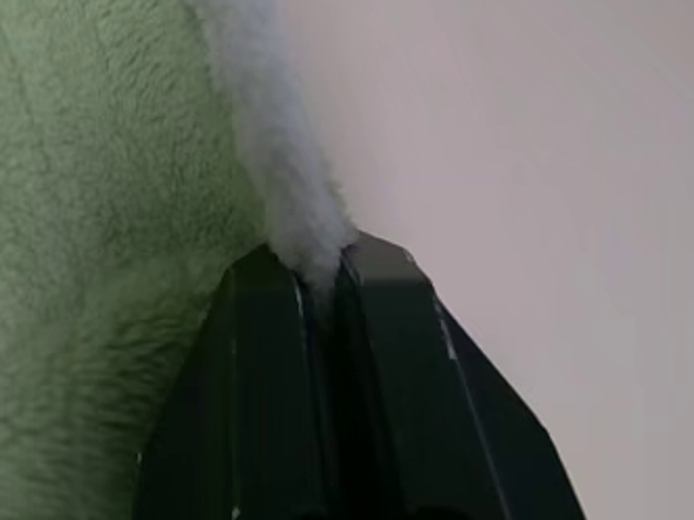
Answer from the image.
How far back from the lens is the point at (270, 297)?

It's about 75 millimeters away.

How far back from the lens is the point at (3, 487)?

It's about 80 millimeters away.

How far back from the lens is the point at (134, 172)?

It's about 97 millimeters away.

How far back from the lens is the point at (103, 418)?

It's about 86 millimeters away.

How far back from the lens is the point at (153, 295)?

It's about 94 millimeters away.

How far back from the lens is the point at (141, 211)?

It's about 97 millimeters away.

